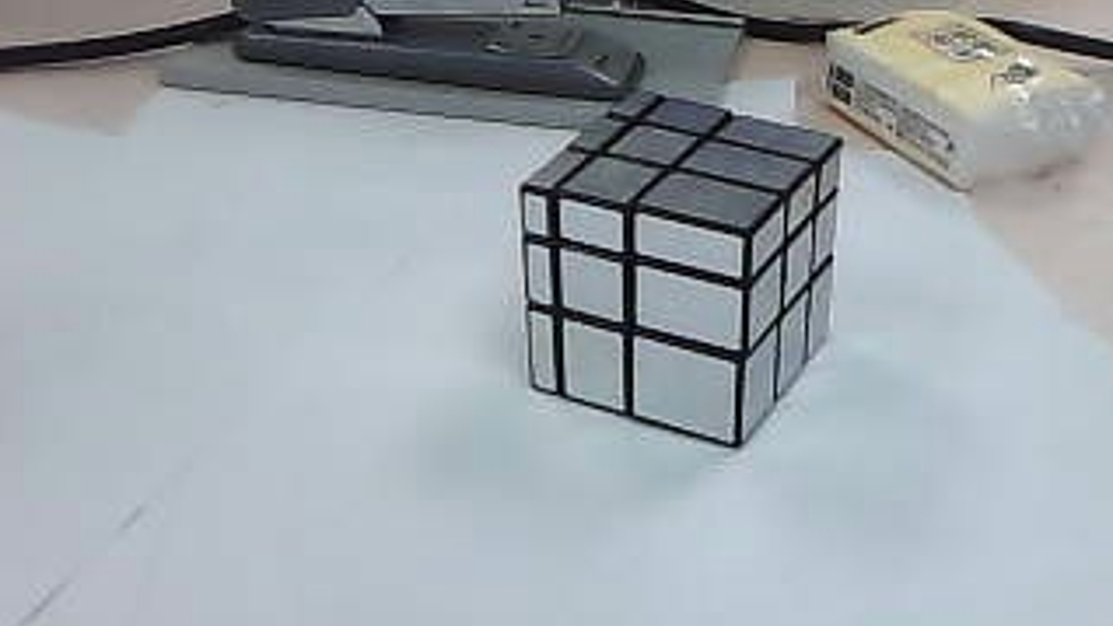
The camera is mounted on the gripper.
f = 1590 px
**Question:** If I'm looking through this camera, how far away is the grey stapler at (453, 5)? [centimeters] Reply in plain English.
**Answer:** Seen from the camera, the grey stapler at (453, 5) lies at a depth of 52.4cm.

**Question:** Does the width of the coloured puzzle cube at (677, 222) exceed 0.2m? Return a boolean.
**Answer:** False

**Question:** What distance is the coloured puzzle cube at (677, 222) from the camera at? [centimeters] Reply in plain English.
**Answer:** The coloured puzzle cube at (677, 222) sits 35.0cm from the camera.

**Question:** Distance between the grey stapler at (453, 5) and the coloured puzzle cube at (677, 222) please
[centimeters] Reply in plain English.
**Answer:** Measured in 3D, the distance from the grey stapler at (453, 5) to the coloured puzzle cube at (677, 222) is 20.7cm.

